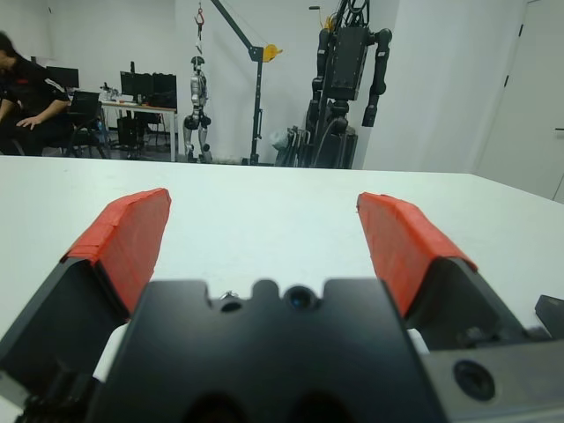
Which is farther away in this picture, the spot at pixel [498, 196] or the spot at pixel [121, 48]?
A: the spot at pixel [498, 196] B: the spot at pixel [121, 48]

B: the spot at pixel [121, 48]

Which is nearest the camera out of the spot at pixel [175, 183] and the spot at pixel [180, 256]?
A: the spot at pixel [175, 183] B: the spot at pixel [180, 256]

B: the spot at pixel [180, 256]

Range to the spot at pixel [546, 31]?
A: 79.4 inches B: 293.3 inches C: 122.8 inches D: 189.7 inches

A: 79.4 inches

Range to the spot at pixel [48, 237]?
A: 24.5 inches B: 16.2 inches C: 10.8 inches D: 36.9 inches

C: 10.8 inches

